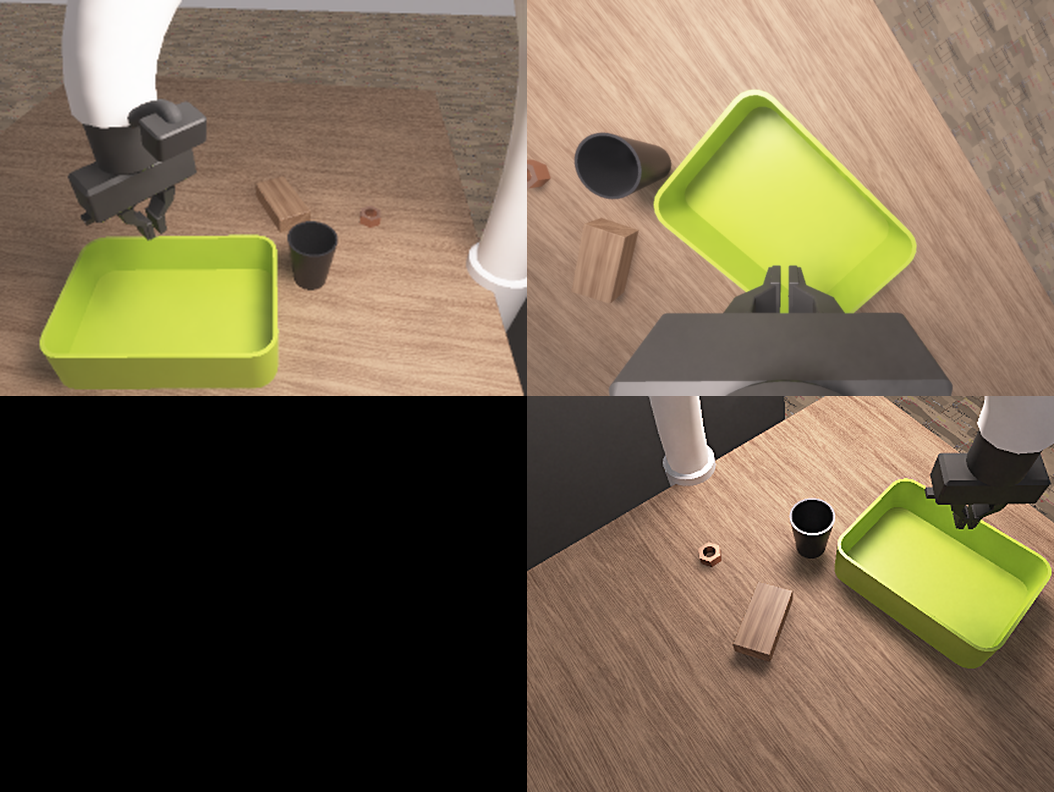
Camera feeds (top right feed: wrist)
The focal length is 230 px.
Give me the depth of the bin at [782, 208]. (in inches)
13
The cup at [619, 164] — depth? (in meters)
0.28
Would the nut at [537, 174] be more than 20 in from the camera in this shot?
no
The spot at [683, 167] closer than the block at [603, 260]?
yes
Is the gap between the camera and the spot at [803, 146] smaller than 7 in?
no
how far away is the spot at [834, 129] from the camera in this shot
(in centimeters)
30
